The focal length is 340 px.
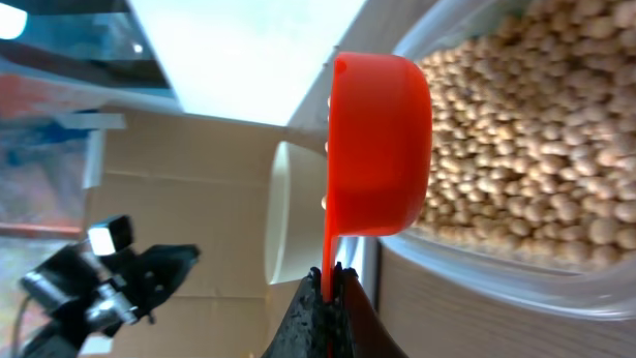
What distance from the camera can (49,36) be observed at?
2.896ft

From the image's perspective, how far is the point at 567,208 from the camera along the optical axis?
10.4cm

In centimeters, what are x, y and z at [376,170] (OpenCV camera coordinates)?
(1.5, -0.2, 8.5)

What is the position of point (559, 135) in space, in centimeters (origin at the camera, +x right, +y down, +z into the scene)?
(8.1, -1.5, 11.0)

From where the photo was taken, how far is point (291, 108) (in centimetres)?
99.1

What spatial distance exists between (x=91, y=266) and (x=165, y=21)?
431 millimetres

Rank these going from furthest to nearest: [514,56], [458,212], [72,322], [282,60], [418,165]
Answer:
[282,60] > [72,322] > [458,212] > [514,56] > [418,165]

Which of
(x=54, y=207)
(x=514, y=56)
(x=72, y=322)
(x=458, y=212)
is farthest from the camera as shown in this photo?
(x=54, y=207)

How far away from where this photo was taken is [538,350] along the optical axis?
0.16m

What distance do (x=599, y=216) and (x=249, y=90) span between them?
87.1 centimetres

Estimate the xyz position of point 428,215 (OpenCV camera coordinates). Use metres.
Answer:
(0.056, 0.019, 0.170)

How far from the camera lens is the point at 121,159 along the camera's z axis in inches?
43.01

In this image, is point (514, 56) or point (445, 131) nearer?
point (514, 56)

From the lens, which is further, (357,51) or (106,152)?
(106,152)

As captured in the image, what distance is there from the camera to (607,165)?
9.7 centimetres

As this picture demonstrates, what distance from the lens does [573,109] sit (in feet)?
0.35

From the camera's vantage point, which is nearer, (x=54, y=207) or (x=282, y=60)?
(x=282, y=60)

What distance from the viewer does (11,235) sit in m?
1.01

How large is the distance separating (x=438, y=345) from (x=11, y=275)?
127.7 cm

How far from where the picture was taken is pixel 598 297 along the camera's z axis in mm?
79

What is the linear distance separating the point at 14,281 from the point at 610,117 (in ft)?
4.55

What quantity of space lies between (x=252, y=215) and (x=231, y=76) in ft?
1.69

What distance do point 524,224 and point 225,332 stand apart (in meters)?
1.18
